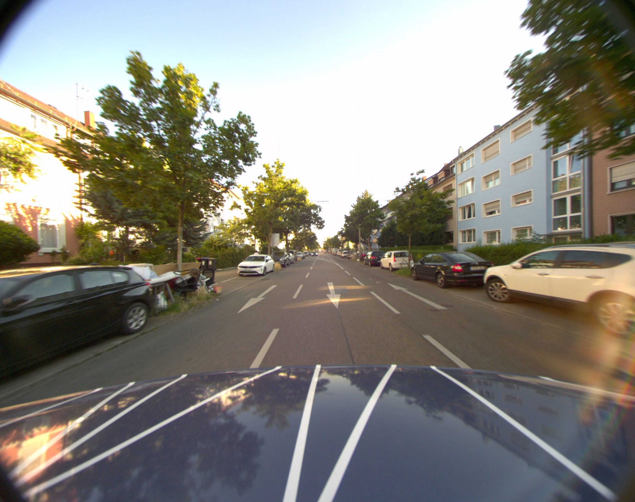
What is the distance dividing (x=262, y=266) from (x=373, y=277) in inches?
291

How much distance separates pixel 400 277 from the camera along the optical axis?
44.5ft

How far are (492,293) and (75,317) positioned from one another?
9.30m

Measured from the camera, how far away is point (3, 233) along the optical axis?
8884mm

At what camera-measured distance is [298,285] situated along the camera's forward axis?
36.4 ft

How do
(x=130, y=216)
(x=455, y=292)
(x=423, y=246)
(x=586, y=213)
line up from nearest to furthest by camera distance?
(x=455, y=292)
(x=130, y=216)
(x=586, y=213)
(x=423, y=246)

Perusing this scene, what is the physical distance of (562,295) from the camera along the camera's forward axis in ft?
15.0

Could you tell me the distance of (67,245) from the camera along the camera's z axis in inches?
561

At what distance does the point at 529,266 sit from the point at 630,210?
1356 cm

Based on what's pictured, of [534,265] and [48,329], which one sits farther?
[534,265]

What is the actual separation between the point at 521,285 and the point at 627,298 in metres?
1.91

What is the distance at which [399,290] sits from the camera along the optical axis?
9.55 m

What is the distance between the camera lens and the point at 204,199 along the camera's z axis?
6743 millimetres

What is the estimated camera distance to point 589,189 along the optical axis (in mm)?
13774

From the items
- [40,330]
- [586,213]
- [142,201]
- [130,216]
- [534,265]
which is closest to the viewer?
[40,330]

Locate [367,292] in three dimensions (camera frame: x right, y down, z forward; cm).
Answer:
(197, 157, 896)

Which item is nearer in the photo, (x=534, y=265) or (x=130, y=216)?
(x=534, y=265)

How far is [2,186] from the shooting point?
37.9ft

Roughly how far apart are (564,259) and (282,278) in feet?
40.4

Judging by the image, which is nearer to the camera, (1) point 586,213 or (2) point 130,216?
(2) point 130,216

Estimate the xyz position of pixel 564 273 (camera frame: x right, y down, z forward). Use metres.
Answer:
(5.11, 0.42, 4.63)

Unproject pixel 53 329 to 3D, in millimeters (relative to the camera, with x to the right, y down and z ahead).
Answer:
(-3829, 1094, 3214)

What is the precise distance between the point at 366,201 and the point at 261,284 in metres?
17.4
